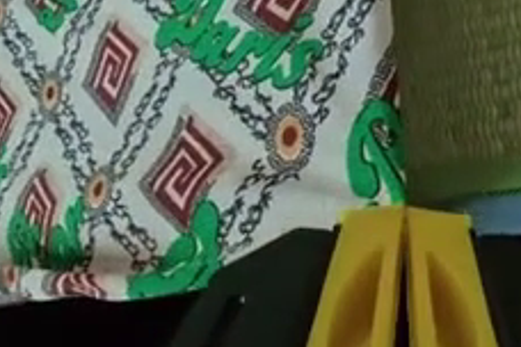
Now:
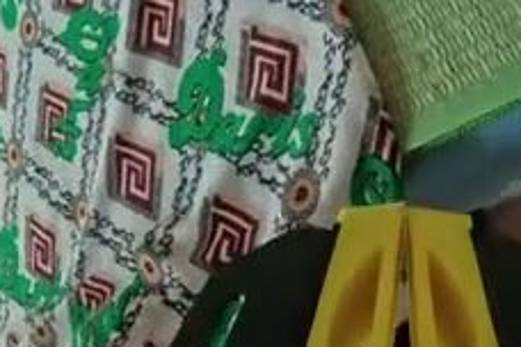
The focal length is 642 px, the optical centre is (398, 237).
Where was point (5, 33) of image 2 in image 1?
out of view
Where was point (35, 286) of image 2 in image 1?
out of view
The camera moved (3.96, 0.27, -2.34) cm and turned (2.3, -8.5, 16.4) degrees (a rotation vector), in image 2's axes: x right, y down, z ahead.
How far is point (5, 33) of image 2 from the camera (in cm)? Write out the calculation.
In image 1: out of view, so can't triangulate
Depth by eye ≈ 41.7 cm
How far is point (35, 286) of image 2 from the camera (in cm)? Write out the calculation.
In image 1: out of view, so can't triangulate
Depth by eye ≈ 43.2 cm
